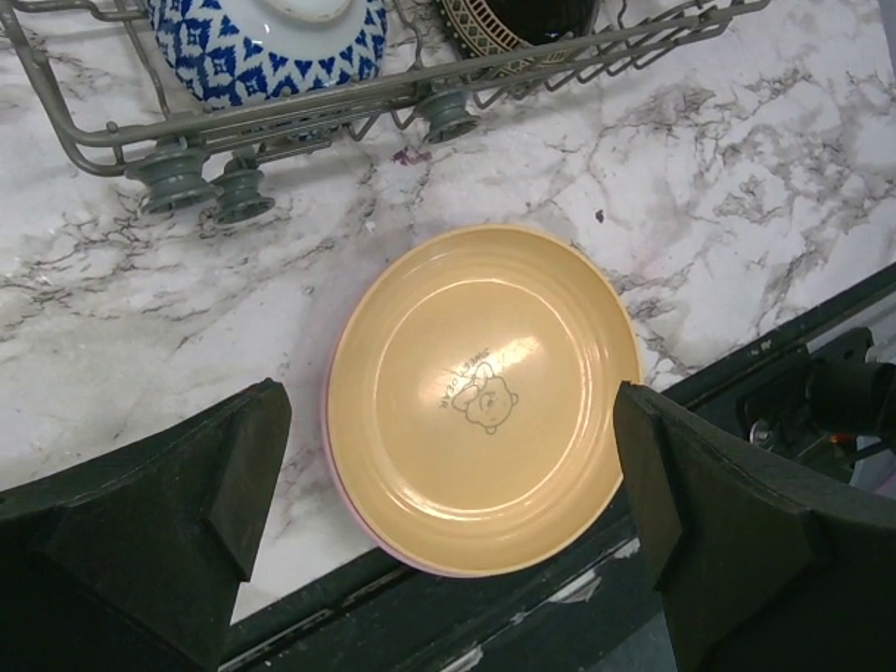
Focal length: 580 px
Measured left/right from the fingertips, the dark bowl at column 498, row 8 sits 1.9 cm to the right.
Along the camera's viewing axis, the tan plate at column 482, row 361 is 34.9 cm out.
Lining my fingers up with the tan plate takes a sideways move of 1.0 cm to the right.
